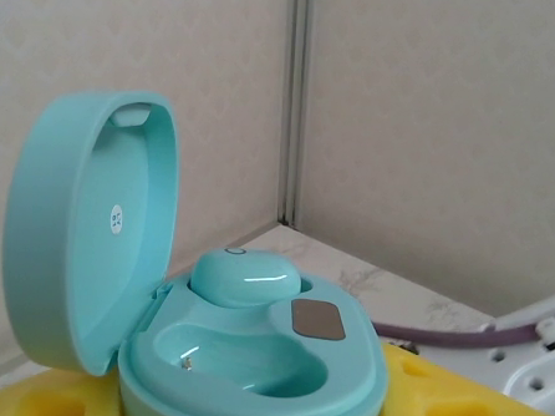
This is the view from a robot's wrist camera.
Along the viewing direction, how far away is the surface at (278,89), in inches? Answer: 36.0 in, roughly.
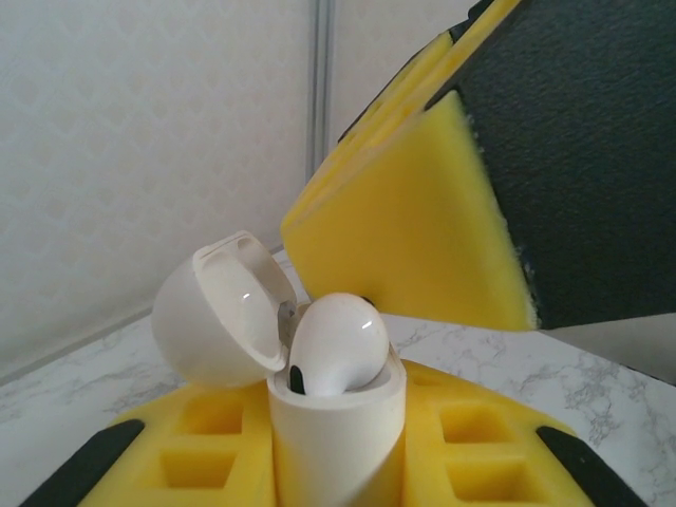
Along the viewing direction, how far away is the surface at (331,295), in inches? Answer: 2.6 in, roughly.
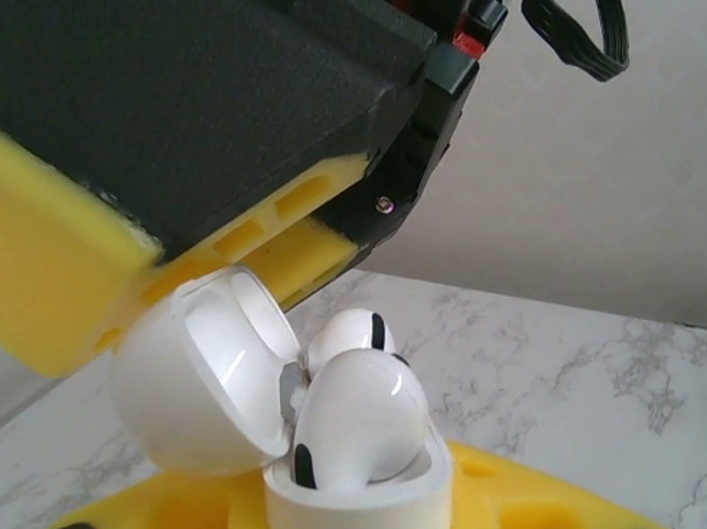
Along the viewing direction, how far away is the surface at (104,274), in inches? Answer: 2.8 in, roughly.
